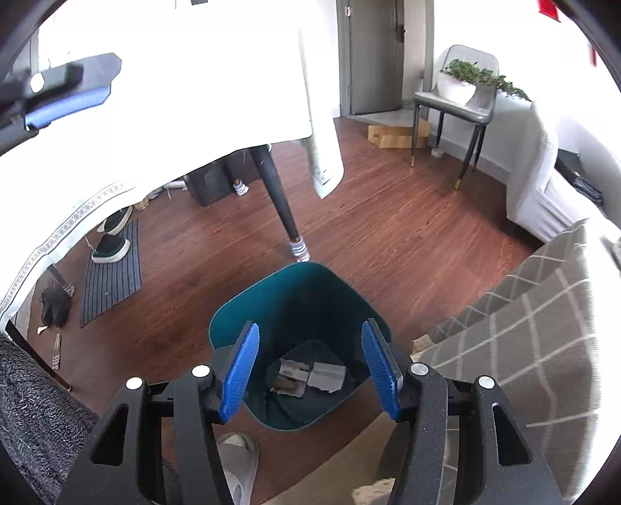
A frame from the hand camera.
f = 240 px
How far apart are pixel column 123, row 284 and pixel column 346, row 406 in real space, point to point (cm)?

~93.3 cm

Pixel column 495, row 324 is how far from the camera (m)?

0.132 m or so.

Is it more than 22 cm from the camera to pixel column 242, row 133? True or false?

True.

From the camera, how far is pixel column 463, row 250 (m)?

Approximately 0.769 m.

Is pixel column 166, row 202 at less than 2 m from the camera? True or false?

True.

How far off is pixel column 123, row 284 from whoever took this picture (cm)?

Somewhere near 75.9 cm.

